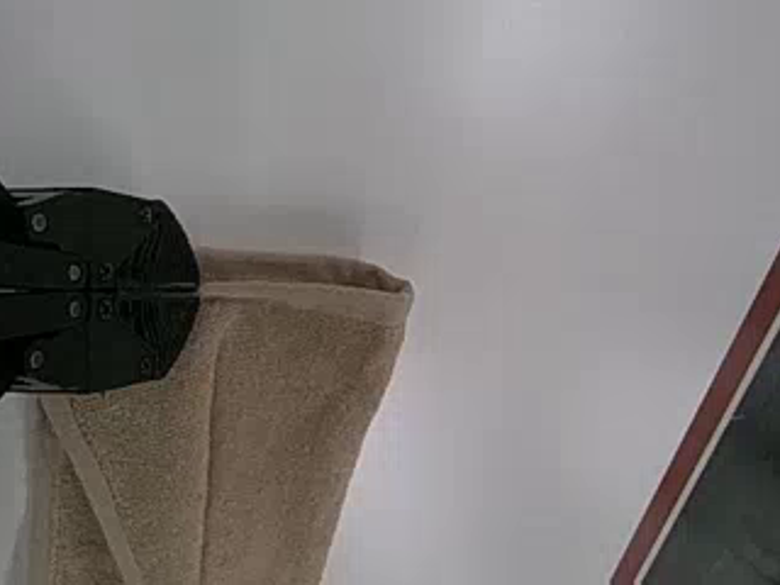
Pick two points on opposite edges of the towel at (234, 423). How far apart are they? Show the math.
Real size ≈ 14.4 cm
Edges: (38, 413), (364, 430)
Apparent size = √((364 - 38)² + (430 - 413)²) = 326 px
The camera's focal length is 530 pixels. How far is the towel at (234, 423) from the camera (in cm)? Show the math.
Distance = focal length · real size / apparent size = 530 · 14.4 / 326 = 23.4 cm
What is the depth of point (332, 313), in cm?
23.7
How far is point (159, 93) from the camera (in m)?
0.188
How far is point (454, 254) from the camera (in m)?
0.283
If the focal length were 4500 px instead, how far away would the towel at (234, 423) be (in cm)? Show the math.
Distance = focal length · real size / apparent size = 4500 · 14.4 / 326 = 198.8 cm
